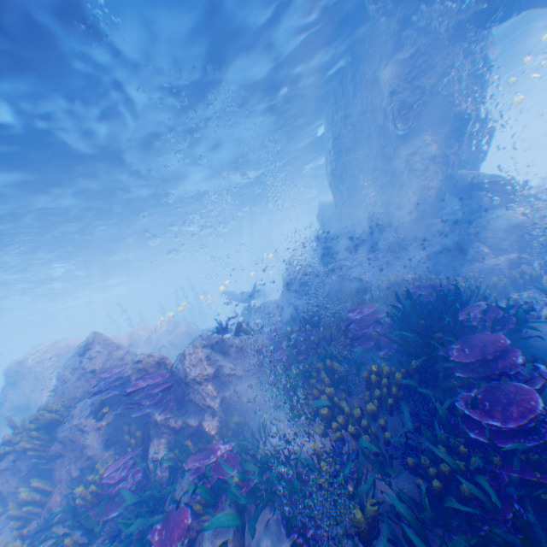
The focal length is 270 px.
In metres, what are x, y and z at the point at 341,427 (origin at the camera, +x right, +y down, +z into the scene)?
(1.39, 3.15, 5.58)

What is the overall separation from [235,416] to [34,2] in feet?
37.6

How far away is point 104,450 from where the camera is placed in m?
7.55

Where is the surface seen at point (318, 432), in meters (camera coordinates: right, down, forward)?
(0.90, 3.17, 5.47)

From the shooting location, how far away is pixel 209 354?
23.6 feet

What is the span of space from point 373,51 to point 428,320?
12.8 m

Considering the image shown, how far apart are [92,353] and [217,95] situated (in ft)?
39.3

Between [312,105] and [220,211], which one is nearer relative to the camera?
[312,105]

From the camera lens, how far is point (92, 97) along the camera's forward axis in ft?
33.0

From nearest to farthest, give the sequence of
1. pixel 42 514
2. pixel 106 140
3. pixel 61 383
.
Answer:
pixel 42 514
pixel 61 383
pixel 106 140

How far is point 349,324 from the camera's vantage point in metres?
7.29

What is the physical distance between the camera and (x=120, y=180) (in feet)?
53.1

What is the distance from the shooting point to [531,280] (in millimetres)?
9891

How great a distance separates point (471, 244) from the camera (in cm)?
1230

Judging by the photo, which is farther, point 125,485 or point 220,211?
point 220,211

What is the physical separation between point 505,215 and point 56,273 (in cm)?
3640

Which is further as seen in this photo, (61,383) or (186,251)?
(186,251)

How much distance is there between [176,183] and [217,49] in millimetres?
10559

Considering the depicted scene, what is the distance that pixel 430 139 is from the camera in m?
13.1

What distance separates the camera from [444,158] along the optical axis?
13445 millimetres

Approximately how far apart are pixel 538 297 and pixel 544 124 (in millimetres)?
87091

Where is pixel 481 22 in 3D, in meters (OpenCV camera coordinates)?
(7.54, -9.09, 9.91)

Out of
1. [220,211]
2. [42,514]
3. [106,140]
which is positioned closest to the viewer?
[42,514]
